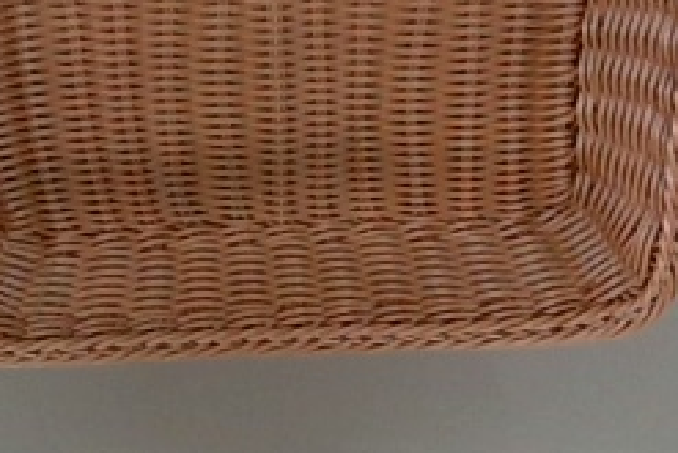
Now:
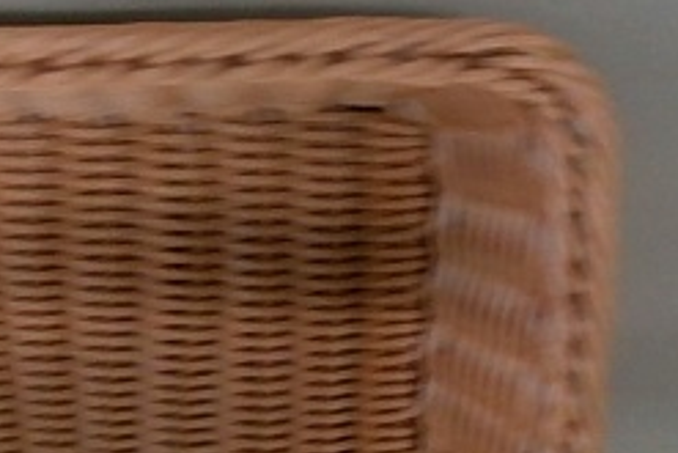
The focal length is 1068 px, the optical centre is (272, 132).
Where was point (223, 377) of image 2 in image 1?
[442, 49]
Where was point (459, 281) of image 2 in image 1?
out of view
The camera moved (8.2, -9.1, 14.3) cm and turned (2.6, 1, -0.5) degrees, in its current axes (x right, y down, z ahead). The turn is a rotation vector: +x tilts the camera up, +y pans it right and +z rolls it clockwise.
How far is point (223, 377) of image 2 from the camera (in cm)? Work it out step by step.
Same point in image 1: (442, 49)
Lens distortion: small
Corrected for the turn = (442, 49) rotated by (-2.6, -1, 0.5) degrees = (423, 99)
Disparity in y = 99 − 377 = -278 px
Pixels from centre = 99 − 132 = -33 px
Depth = (focal length × move down − pixels from centre × move ahead) / disparity = (1068 × (-9.1) − (-33) × 14.3) / (-278) = (-9718.8 − (-471.9)) / (-278) = -9246.9 / (-278) = 33.3 cm
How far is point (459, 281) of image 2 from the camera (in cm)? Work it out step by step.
Same point in image 1: out of view, so can't triangulate
Depth ≈ 31.1 cm
